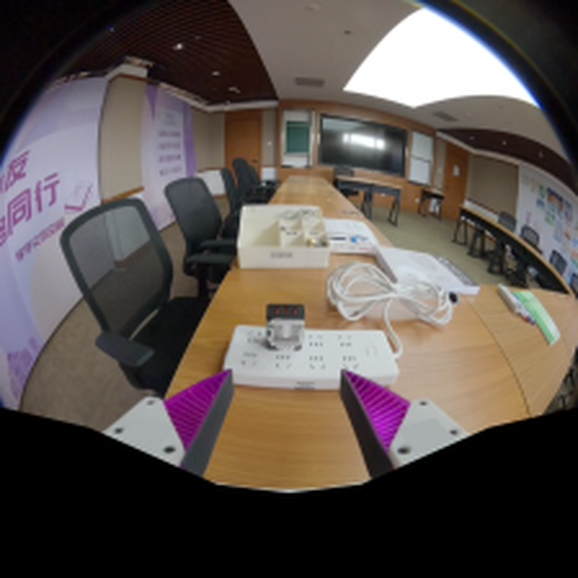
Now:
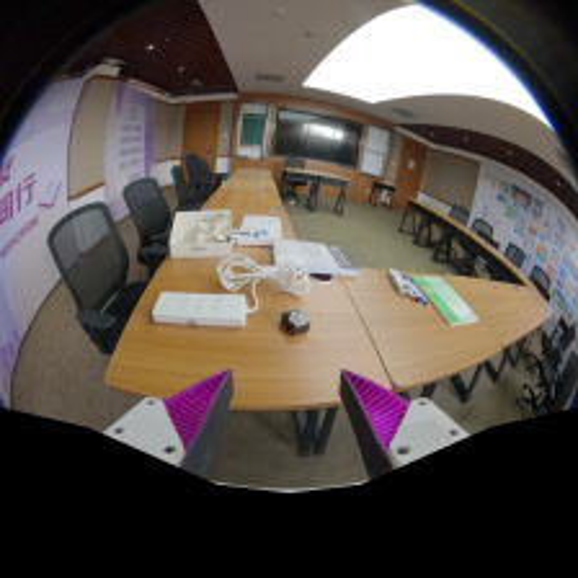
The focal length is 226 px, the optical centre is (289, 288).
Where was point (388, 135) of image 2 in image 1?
[431, 141]
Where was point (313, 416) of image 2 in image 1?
hidden
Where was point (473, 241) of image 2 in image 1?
[527, 251]
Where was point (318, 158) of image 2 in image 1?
[365, 167]
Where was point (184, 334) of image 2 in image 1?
[292, 406]
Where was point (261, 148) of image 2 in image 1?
[308, 157]
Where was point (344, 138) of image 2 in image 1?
[388, 145]
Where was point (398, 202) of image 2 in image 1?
[447, 211]
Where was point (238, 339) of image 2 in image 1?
hidden
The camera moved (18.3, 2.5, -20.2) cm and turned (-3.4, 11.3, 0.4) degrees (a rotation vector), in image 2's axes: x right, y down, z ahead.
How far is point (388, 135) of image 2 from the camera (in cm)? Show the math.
In image 1: (431, 141)
Lens distortion: too large to triangulate
Estimated depth ~ 483.1 cm
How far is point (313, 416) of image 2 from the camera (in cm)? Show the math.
In image 1: hidden, so can't triangulate
Estimated depth ~ 78.2 cm
